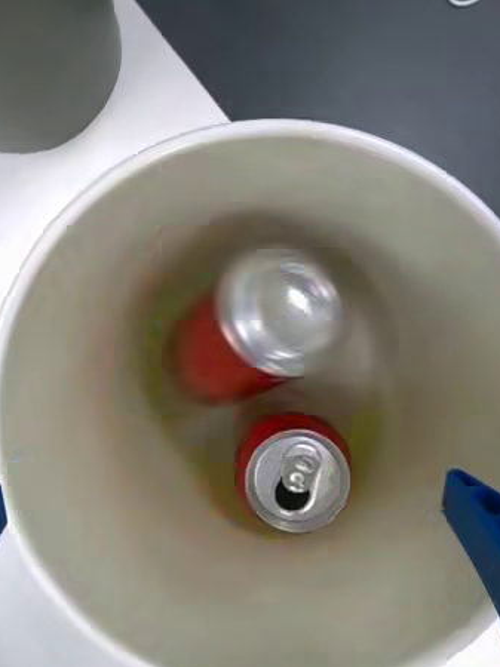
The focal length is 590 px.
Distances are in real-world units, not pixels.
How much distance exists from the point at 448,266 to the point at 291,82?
49.8 cm

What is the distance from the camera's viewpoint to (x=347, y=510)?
0.331 m

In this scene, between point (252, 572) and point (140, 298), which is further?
point (140, 298)

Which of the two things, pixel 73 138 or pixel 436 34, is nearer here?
pixel 73 138

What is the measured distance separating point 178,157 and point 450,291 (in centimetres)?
13.5

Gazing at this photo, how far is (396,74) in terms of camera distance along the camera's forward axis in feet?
2.236

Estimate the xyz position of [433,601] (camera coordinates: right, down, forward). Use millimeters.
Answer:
(72, 105, 232)

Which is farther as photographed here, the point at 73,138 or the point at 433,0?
the point at 433,0

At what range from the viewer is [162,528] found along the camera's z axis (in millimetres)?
294

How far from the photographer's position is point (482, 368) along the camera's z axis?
266 millimetres

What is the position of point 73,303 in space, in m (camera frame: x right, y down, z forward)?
(-0.076, -0.013, 0.249)

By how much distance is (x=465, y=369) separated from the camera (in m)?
0.282

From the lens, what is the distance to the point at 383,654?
8.61 inches

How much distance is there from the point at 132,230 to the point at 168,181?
0.035m

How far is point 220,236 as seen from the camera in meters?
0.313

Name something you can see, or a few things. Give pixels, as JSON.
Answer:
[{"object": "silver-topped can", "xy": [264, 323]}]

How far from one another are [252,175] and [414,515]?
17.9cm

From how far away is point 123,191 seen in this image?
8.39 inches
